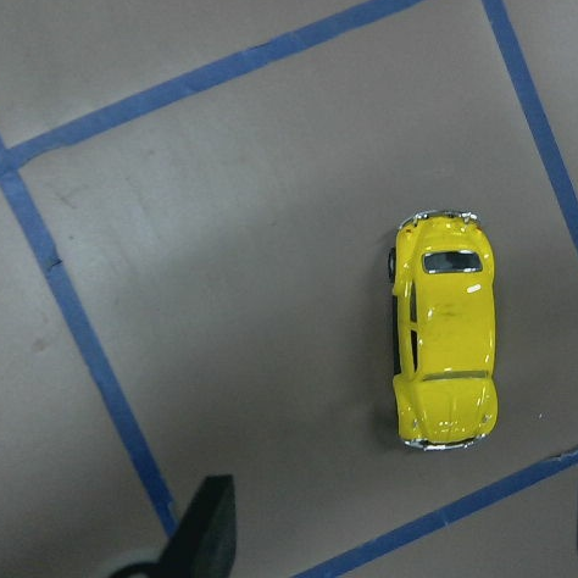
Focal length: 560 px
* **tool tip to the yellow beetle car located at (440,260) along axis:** 87 mm
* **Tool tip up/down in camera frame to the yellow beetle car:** up
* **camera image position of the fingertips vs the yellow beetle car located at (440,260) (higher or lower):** lower
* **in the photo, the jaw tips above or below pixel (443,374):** below
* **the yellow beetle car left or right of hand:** right
